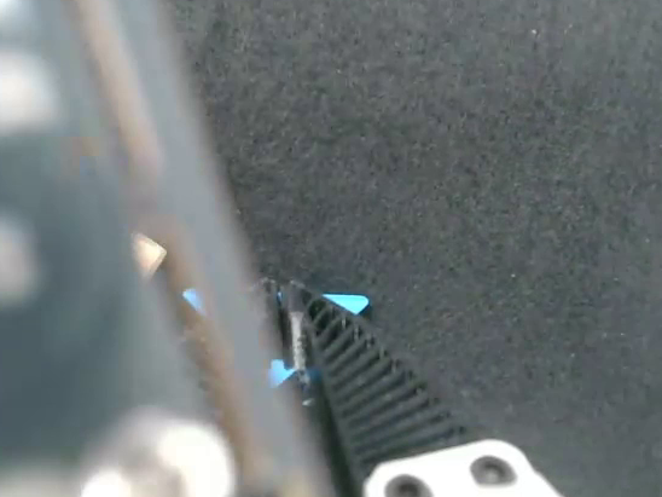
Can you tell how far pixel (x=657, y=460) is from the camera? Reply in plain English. 0.162 m.
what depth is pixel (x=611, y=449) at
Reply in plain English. 0.161 m, roughly.
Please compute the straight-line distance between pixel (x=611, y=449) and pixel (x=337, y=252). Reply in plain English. Looks like 0.097 m.
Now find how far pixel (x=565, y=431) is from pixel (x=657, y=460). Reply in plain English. It's about 0.029 m.
